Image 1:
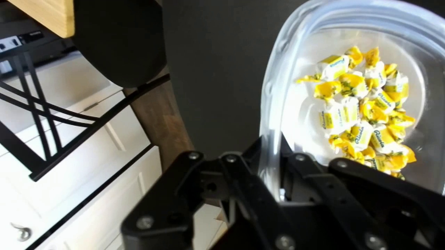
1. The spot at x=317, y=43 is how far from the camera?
The depth is 19.8 centimeters.
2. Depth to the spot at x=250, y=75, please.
It's 41.0 centimeters away.
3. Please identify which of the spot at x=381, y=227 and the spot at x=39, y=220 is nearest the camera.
Pretty sure it's the spot at x=381, y=227.
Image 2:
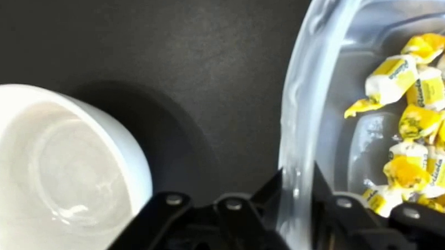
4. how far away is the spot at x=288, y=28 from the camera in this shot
Somewhere near 28.6 centimeters.
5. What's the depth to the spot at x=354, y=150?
It's about 21.2 centimeters away.
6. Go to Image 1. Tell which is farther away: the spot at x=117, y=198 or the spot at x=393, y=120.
I'd go with the spot at x=117, y=198.
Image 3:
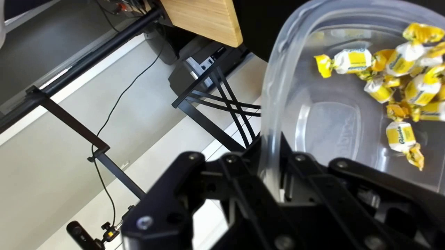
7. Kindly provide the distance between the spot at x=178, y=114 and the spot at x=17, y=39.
Best guess: 130.4 centimeters.
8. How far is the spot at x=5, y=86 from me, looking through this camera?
The spot at x=5, y=86 sits about 187.6 centimeters away.
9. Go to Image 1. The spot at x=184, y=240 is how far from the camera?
About 8.7 centimeters.
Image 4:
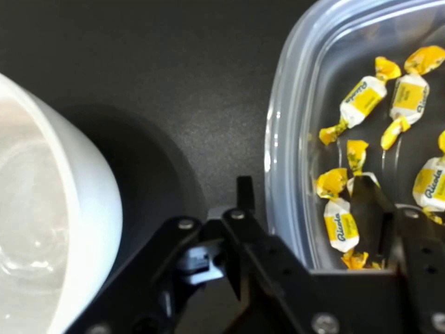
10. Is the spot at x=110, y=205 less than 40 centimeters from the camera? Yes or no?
yes
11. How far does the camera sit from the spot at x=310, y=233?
About 16.9 centimeters from the camera.
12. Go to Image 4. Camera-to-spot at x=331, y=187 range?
Somewhere near 17.7 centimeters.
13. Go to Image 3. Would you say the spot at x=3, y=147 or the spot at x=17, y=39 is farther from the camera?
I think the spot at x=17, y=39.
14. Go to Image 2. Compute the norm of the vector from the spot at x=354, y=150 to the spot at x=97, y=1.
About 22.5 centimeters.
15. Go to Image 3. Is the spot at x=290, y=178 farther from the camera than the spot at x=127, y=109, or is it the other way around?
The spot at x=127, y=109, by depth.
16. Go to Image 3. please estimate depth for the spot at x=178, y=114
Roughly 186.6 centimeters.
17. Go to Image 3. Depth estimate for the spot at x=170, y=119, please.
185.1 centimeters.
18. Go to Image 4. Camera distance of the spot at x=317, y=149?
That's 18.0 centimeters.
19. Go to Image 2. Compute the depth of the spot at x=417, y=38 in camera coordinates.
19.6 centimeters from the camera.
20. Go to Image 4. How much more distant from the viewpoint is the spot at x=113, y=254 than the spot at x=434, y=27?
3.4 centimeters, approximately.
